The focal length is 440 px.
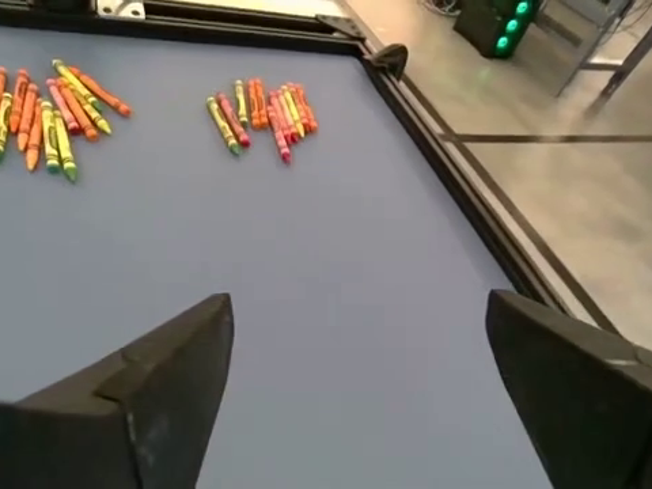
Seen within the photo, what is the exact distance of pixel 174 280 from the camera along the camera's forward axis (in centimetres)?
31.1

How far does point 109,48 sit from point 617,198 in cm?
256.1

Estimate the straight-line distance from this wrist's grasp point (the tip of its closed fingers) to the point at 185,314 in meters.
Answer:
0.04

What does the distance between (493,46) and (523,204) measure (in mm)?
1609

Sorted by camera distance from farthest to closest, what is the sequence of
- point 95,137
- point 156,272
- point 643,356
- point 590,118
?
point 590,118
point 95,137
point 156,272
point 643,356

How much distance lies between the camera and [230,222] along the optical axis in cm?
36.0

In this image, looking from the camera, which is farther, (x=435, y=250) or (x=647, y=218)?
(x=647, y=218)

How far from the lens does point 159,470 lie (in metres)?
0.07

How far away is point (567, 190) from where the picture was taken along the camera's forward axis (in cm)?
225.4

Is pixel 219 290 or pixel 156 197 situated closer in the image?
pixel 219 290

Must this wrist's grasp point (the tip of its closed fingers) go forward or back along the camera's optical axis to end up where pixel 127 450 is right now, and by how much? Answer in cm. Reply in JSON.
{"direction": "back", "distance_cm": 5.1}

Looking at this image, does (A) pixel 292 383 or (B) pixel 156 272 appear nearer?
(A) pixel 292 383

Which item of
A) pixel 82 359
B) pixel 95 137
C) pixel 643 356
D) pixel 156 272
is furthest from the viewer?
pixel 95 137

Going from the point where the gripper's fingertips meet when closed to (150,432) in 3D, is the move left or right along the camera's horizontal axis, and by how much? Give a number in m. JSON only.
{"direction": "left", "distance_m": 0.034}

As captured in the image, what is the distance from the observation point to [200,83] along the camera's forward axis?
1.581 ft

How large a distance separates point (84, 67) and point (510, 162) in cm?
221.7

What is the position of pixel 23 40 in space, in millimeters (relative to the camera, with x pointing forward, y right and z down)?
(453, -318, -215)

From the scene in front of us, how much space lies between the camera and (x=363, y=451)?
267 mm

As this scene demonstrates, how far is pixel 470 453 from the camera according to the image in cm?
28.4

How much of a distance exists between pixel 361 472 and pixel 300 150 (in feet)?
0.99

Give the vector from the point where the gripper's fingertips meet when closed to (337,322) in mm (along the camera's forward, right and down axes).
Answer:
(214, 0, 39)

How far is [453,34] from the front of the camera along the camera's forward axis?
3.31m

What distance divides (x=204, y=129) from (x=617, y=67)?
11.842 ft

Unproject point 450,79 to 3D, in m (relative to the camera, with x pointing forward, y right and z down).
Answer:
(2.771, 0.777, -1.033)

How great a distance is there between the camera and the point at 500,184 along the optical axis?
6.999 ft

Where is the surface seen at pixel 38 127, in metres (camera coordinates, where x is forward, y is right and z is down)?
(0.365, -0.242, -0.099)

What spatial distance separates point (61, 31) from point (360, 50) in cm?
36.8
